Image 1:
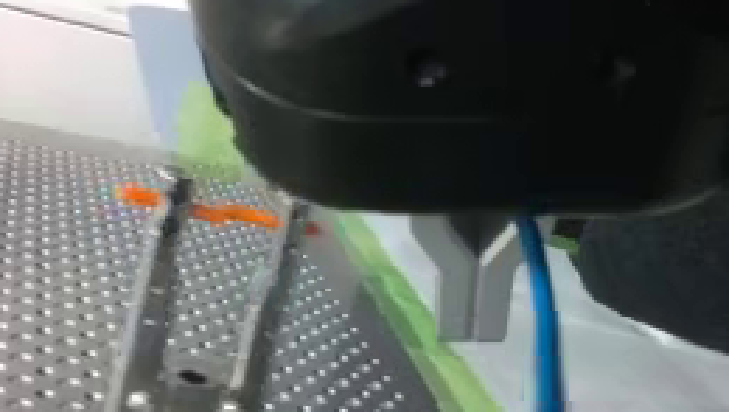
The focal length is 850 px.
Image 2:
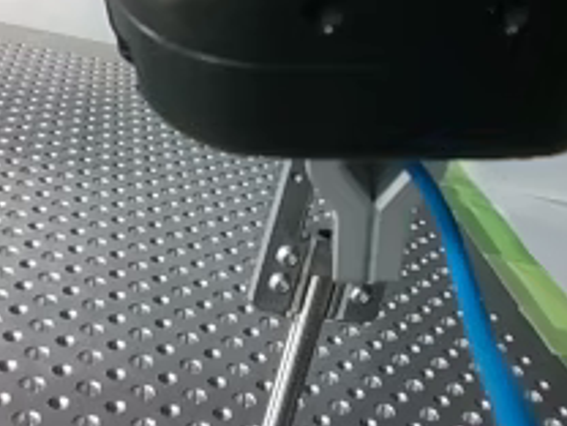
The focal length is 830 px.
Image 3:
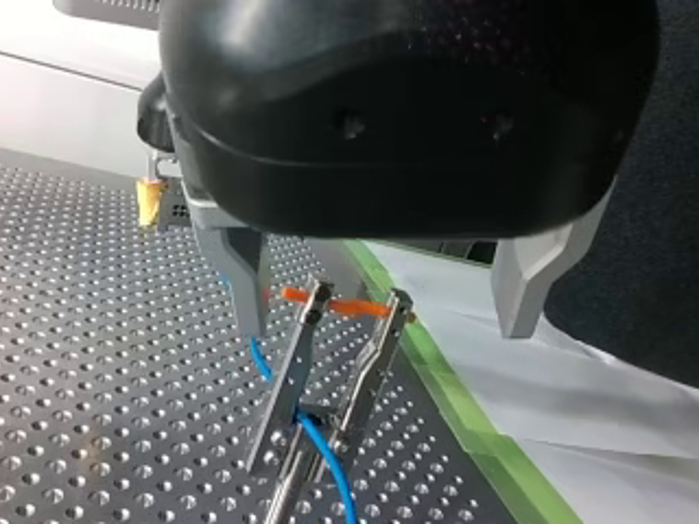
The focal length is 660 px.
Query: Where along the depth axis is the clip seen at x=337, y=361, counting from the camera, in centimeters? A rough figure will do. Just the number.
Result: 50
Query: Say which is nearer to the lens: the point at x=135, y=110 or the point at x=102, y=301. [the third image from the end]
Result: point at x=102, y=301
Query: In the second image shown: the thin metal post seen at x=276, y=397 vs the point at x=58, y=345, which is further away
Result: point at x=58, y=345
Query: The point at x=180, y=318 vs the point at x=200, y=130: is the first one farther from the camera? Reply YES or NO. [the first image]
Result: NO.
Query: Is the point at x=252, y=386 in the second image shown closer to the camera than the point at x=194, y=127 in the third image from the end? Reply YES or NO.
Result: YES.
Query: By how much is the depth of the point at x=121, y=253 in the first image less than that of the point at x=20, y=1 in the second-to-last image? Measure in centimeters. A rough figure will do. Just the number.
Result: 63
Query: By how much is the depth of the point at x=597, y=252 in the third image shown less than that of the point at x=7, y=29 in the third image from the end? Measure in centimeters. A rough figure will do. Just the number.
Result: 33
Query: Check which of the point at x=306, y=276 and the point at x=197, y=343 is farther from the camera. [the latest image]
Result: point at x=306, y=276
